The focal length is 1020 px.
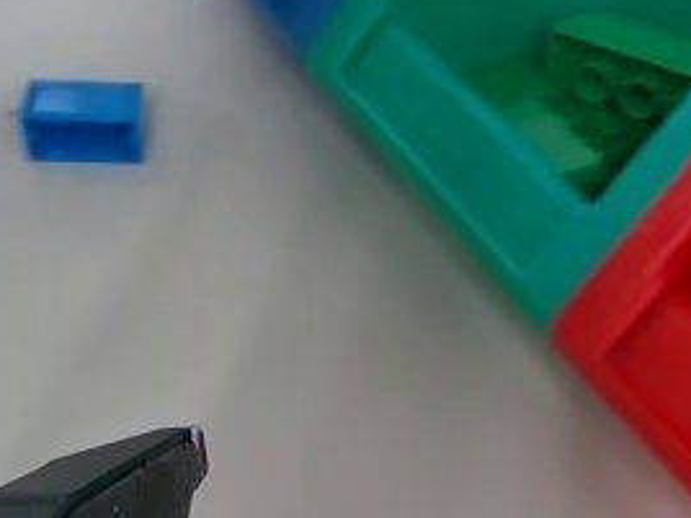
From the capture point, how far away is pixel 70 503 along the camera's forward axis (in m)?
0.076

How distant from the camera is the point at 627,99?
0.978 ft

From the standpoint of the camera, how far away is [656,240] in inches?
7.85

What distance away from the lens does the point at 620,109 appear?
0.303 metres

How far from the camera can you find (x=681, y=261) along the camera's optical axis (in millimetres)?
198

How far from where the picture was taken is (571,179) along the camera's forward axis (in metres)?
0.251

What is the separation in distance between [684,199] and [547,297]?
38 mm

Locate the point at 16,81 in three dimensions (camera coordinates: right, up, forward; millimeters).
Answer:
(-102, 55, 350)

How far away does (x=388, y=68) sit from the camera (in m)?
0.270

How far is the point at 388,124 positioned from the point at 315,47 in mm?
33

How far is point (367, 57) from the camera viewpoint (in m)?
0.275

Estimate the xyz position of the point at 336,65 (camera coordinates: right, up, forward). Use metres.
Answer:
(-0.001, 0.050, 0.277)

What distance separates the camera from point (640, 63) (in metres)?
0.290

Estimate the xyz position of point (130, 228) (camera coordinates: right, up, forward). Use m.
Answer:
(-0.058, 0.008, 0.295)
